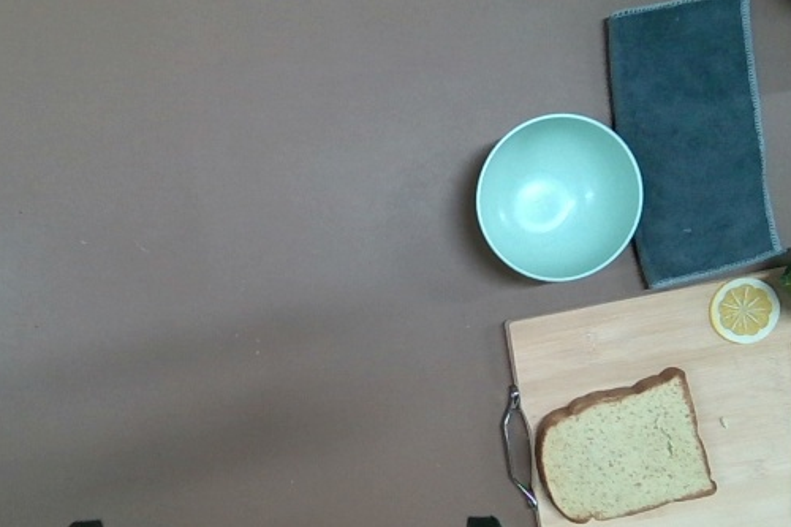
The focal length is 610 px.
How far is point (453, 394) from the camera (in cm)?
56.2
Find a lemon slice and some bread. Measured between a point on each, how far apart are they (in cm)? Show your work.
Lemon slice: at (744, 303), depth ≈ 53.2 cm
Bread: at (617, 453), depth ≈ 53.7 cm
Offset across the image ≈ 17.2 cm
Depth offset = 53.7 - 53.2 = 0.5 cm
Total distance = sqrt(offset across the image^2 + depth offset^2) = sqrt(17.2^2 + 0.5^2) = 17.2 cm
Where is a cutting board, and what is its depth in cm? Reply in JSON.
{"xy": [571, 353], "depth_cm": 54.4}
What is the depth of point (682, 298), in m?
0.536
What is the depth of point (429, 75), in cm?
53.5
